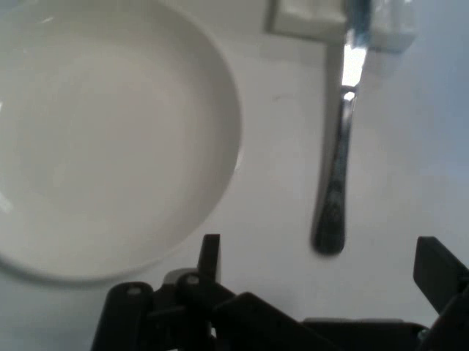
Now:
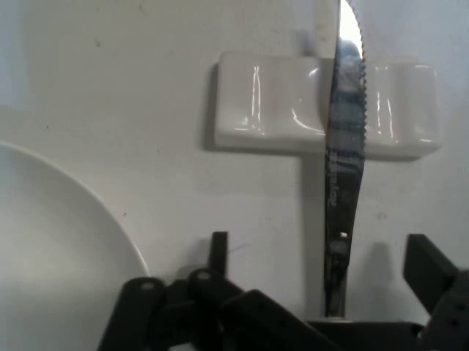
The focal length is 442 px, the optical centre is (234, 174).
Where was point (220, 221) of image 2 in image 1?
[273, 76]
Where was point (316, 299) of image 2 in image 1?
[331, 130]
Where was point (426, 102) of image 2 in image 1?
[408, 11]
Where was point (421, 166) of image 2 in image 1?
[404, 58]
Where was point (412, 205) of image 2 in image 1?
[396, 80]
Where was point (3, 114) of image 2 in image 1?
out of view
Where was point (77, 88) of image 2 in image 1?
out of view
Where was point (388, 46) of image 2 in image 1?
out of view
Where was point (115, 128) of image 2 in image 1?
[209, 11]
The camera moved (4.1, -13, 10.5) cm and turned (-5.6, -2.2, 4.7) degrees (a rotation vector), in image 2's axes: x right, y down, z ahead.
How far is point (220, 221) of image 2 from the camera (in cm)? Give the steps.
Same point in image 1: (273, 76)
Lens distortion: small
Corrected for the turn = (273, 76) rotated by (5.6, 2.2, -4.7) degrees = (281, 25)
Parallax in y = 25 - 221 = -196 px
Pixels from centre = 25 - 174 = -149 px
Depth = (focal length * move down - pixels from centre * move ahead) / parallax = (442 * (-13) - (-149) * 10.5) / (-196) = (-5746 - (-1564.5)) / (-196) = -4181.5 / (-196) = 21.3 cm
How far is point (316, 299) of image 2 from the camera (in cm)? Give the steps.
Same point in image 1: (331, 130)
Lens distortion: small
Corrected for the turn = (331, 130) rotated by (5.6, 2.2, -4.7) degrees = (345, 76)
Parallax in y = 76 - 299 = -223 px
Pixels from centre = 76 - 174 = -98 px
Depth = (focal length * move down - pixels from centre * move ahead) / parallax = (442 * (-13) - (-98) * 10.5) / (-223) = (-5746 - (-1029)) / (-223) = -4717 / (-223) = 21.2 cm
